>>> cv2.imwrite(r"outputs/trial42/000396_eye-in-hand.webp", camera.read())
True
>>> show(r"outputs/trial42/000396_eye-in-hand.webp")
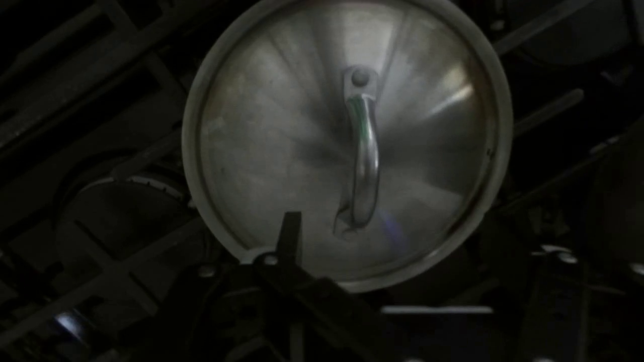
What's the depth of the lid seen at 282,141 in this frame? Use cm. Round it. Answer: 19 centimeters
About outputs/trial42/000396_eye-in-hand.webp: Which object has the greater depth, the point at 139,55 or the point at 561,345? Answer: the point at 139,55
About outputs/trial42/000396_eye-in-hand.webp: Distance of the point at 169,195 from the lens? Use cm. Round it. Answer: 27 centimeters
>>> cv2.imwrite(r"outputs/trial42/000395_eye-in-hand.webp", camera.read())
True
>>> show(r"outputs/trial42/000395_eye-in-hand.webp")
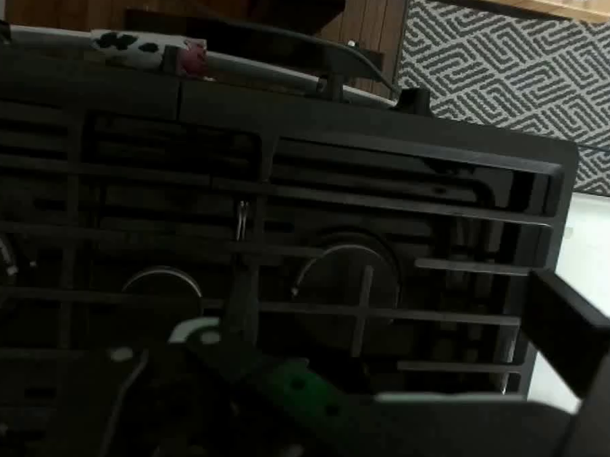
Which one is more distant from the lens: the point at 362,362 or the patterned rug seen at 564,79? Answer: the patterned rug seen at 564,79
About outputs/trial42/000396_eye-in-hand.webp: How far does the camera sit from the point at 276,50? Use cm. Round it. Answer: 17 centimeters
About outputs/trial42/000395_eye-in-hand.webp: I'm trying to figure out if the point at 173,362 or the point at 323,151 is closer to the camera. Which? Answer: the point at 173,362
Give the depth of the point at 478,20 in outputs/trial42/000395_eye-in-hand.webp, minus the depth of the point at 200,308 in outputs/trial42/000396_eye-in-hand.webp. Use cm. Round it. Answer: 148 centimeters
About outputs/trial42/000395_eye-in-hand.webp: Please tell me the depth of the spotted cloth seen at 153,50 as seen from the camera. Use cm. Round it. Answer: 52 centimeters
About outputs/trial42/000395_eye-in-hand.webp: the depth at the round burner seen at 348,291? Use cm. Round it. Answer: 49 centimeters
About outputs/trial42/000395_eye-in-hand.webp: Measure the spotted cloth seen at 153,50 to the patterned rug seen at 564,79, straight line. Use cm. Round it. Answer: 155 centimeters
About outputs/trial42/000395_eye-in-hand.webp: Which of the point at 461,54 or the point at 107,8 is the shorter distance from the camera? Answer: the point at 107,8
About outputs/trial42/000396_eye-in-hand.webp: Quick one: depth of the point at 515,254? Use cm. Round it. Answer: 13 centimeters
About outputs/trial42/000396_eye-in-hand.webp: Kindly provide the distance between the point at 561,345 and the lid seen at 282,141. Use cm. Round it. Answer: 14 centimeters
